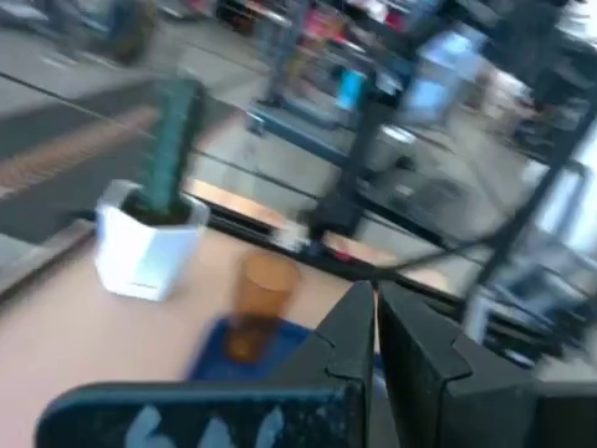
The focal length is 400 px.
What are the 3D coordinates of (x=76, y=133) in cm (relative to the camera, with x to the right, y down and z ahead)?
(-145.4, -59.5, 280.9)

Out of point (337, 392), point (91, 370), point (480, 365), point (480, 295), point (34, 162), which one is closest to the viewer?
point (337, 392)

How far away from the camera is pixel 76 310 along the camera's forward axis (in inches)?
23.61

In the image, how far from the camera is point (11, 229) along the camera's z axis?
1.930 metres

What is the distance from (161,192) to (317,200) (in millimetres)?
334

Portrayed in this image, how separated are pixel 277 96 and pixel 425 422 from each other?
4.439ft

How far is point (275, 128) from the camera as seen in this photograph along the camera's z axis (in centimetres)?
125.8

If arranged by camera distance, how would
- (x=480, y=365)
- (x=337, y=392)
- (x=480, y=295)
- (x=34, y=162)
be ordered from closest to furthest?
(x=337, y=392)
(x=480, y=365)
(x=480, y=295)
(x=34, y=162)

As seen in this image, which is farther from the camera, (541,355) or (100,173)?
(100,173)

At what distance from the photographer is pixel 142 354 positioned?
57.4 centimetres

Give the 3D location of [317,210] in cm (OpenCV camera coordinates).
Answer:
(4.2, -2.7, 83.8)

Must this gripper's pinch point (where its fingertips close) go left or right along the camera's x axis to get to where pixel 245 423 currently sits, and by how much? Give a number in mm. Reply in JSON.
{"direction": "left", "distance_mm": 26}

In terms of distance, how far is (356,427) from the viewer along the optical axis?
0.035 metres

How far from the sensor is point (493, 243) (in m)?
0.866

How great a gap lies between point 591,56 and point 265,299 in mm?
475

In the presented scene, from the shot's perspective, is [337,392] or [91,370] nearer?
[337,392]

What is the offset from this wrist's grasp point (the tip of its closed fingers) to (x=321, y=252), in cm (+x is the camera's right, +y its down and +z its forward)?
(3.4, 4.4, 81.3)

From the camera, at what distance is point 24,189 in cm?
218.3

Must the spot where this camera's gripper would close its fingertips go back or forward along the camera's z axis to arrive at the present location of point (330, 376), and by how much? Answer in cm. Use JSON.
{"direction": "back", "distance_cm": 5.0}

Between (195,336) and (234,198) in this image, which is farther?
(234,198)

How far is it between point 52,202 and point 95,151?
635 millimetres

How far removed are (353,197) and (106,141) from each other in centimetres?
253.3

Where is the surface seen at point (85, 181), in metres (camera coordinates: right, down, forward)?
(-1.200, -0.243, 2.408)

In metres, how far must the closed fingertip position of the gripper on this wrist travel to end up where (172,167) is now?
0.519

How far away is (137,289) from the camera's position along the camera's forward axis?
0.672 metres

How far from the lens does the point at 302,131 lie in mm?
1211

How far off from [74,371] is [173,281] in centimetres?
22.2
